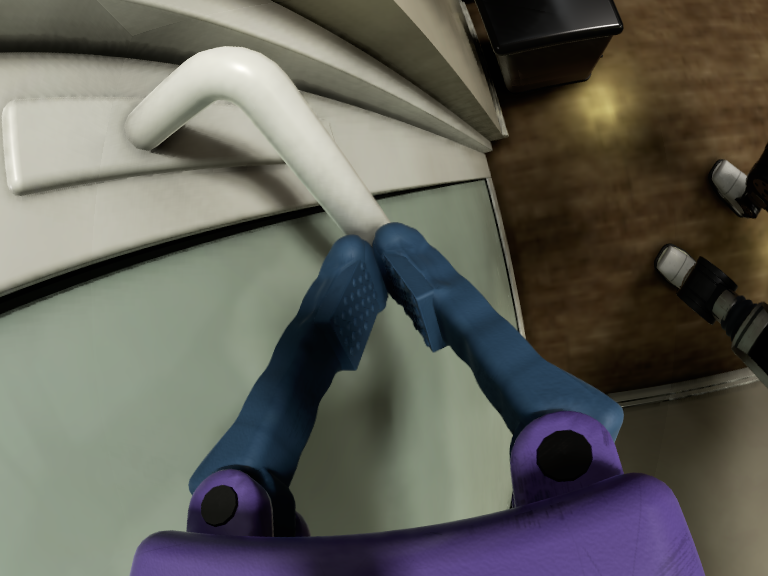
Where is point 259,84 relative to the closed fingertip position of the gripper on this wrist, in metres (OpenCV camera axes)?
(-0.031, -0.042, -0.053)

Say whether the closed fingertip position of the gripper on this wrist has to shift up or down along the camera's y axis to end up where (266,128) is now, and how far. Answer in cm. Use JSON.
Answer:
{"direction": "up", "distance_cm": 3.4}

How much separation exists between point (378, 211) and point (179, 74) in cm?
7.8

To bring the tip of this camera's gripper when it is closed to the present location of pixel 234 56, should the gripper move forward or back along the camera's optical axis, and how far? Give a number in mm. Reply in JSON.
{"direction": "back", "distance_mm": 57}

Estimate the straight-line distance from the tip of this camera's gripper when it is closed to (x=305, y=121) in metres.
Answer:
0.058

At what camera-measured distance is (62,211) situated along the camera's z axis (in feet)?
0.256

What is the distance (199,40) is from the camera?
0.116 m

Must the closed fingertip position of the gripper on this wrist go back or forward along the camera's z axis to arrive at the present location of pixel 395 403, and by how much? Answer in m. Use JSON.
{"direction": "forward", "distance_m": 0.138}

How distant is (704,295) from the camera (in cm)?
60.3

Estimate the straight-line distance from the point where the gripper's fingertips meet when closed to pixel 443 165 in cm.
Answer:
41.3

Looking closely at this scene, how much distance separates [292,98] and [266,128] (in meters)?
0.011

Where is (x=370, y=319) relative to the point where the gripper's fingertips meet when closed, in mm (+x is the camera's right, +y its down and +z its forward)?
(-3, 20, -12)

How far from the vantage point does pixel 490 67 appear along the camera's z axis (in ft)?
3.212

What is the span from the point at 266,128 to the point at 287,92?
0.012m

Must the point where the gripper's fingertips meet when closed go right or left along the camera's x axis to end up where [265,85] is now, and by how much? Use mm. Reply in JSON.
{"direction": "left", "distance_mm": 29}

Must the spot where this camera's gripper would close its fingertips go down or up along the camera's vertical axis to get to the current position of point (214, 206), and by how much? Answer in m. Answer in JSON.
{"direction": "up", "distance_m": 0.022}

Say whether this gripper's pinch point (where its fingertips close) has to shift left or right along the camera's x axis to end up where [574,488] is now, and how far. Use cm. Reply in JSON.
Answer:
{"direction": "right", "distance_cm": 3.0}

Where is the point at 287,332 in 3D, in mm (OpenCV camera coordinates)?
(-27, 12, 102)

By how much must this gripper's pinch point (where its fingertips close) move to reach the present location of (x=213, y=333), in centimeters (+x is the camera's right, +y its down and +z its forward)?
(-6.8, 2.8, 0.4)

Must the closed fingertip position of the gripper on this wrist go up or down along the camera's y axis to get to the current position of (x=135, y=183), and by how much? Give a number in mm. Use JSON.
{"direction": "up", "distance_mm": 25}
